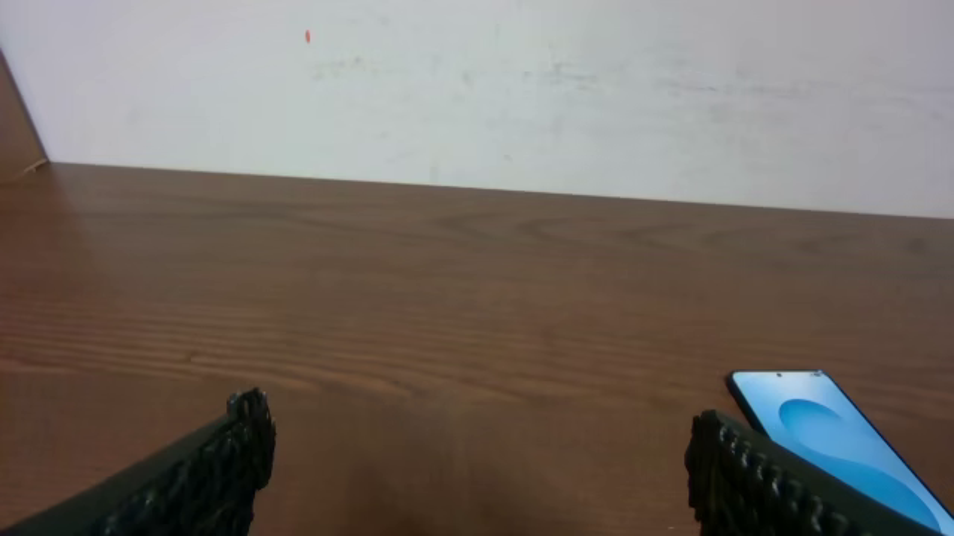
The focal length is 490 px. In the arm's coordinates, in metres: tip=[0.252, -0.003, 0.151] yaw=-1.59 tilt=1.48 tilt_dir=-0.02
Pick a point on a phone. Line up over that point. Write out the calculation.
Phone: pixel (796, 407)
Where the gripper would land: below the picture
Gap right in the picture ≈ 0.221 m
Gap up in the picture ≈ 0.162 m
Picture right, in the arm's axes = (cos(yaw), sin(yaw)) = (cos(-1.59), sin(-1.59)) = (-0.019, -1.000)
Picture up, in the arm's axes = (-sin(yaw), cos(yaw)) = (1.000, -0.019)
Move = gap right × picture right + gap up × picture up = 0.221 × (-0.019, -1.000) + 0.162 × (1.000, -0.019) = (0.158, -0.224) m
New position = tip + move = (0.252, -0.003) + (0.158, -0.224) = (0.410, -0.227) m
Length of the move = √(0.158² + (-0.224)²) = 0.274 m
Lined up to begin with (within 0.02 m)? 0.274 ≥ 0.02, so no
